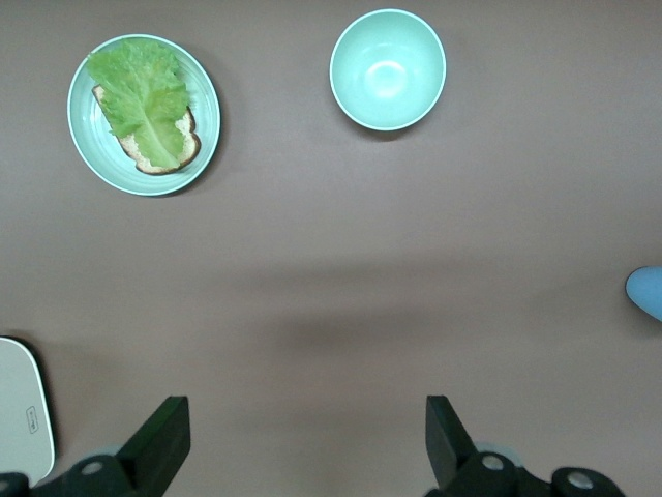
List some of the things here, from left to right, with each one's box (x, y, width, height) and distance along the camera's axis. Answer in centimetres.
1. white plastic device: [0, 337, 55, 149], 58.5 cm
2. mint green plate: [67, 34, 154, 162], 52.4 cm
3. green lettuce leaf: [87, 39, 102, 129], 49.5 cm
4. bread slice: [92, 85, 109, 90], 51.9 cm
5. mint green bowl: [330, 9, 116, 121], 50.2 cm

